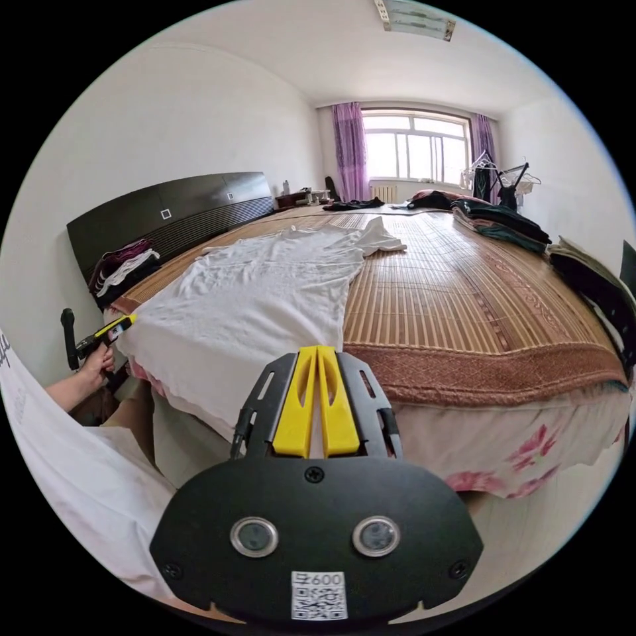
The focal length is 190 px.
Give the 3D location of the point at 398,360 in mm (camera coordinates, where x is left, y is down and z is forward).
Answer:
(-87, 35, 189)

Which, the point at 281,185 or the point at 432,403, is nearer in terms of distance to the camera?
the point at 432,403

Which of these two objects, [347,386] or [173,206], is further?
[173,206]

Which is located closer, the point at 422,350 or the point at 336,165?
the point at 422,350

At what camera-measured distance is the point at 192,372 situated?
25.2cm

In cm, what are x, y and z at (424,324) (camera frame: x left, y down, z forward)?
(-14.2, -0.4, 22.4)

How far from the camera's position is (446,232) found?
1.820 ft

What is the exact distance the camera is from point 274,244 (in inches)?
25.40

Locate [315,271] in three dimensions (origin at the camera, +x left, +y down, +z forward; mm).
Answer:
(6, -125, 407)

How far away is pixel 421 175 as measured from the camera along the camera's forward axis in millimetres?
2972

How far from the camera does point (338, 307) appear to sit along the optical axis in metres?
0.281

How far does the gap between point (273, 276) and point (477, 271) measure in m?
0.456

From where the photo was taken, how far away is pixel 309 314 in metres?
0.280

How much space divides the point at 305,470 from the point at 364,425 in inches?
1.17

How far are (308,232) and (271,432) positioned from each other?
0.768m

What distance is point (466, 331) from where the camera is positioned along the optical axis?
0.198 m

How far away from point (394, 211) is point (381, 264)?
40.04 inches

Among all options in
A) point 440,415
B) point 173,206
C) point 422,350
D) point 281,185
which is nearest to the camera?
point 440,415

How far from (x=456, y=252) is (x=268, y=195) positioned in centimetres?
255.7

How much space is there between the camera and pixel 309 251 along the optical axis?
53.0 cm

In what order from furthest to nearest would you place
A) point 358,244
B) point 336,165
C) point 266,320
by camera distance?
1. point 336,165
2. point 358,244
3. point 266,320

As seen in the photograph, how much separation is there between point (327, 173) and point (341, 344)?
4.870 meters

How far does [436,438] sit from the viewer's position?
12.9cm
